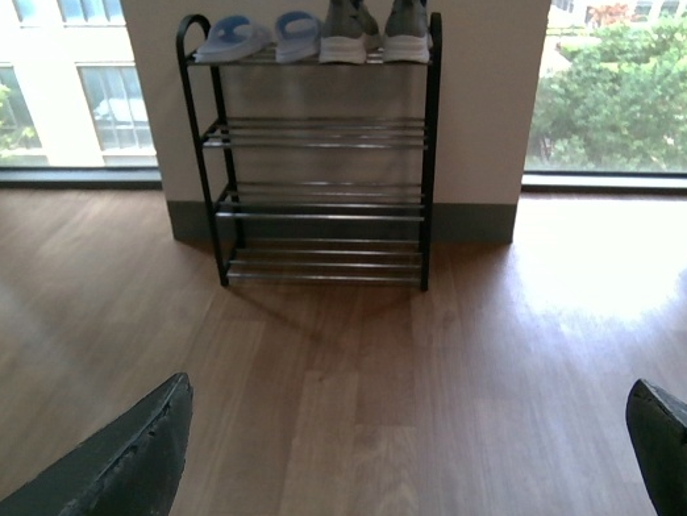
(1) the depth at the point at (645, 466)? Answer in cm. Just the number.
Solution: 9.1
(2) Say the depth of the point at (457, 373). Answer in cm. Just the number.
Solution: 95.9
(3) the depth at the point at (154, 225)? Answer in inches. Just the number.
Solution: 59.5
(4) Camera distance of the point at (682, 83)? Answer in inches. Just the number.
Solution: 60.4
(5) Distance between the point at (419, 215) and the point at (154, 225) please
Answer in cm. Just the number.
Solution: 74.8
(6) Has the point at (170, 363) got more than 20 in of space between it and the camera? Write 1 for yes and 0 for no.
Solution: 1
